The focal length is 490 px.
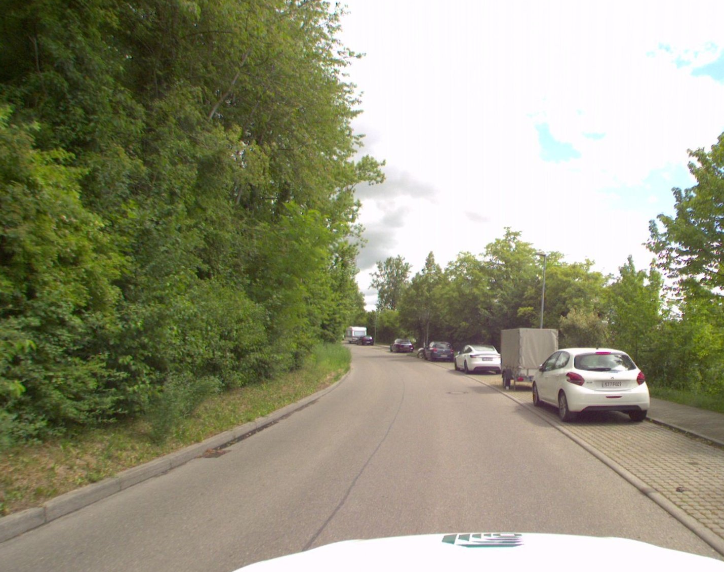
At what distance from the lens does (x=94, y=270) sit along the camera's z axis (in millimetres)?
6778

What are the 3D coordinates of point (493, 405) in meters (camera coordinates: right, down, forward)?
(3.44, 3.04, 12.16)

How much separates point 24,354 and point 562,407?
8.18 m

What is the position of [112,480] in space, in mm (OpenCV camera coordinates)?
(-2665, 2170, 6025)

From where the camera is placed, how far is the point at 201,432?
27.6 feet

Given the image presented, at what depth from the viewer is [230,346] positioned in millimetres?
11180

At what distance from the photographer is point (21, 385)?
551cm

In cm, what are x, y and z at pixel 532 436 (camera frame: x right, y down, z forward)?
(291, 250, 775)

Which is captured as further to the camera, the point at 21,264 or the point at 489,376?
the point at 489,376

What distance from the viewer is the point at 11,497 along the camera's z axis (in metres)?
5.03

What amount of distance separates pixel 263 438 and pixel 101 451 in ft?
9.41

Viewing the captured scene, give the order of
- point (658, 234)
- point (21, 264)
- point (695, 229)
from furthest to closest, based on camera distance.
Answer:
point (658, 234) → point (695, 229) → point (21, 264)

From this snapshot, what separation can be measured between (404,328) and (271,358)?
50.4m

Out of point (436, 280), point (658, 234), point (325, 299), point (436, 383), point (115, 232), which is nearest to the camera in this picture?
point (115, 232)

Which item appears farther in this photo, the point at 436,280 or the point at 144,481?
the point at 436,280

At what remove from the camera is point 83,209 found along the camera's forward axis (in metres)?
6.31

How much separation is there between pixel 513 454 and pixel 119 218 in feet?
20.5

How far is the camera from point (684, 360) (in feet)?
47.8

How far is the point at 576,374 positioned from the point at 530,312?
18257 millimetres

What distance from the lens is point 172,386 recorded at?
325 inches

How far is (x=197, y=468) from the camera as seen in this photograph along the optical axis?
6.95 meters

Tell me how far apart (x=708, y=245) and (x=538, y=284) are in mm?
15441
